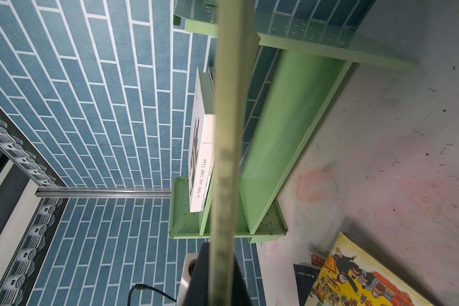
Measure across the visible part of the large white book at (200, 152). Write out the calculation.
Physical size ≈ 29.8 cm
Edge pixels: (198, 211), (205, 72)
Apparent size = sqrt((205 - 198)^2 + (211 - 72)^2) = 139 px
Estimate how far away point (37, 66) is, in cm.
45.0
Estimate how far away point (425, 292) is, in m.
0.27
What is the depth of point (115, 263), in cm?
76.0
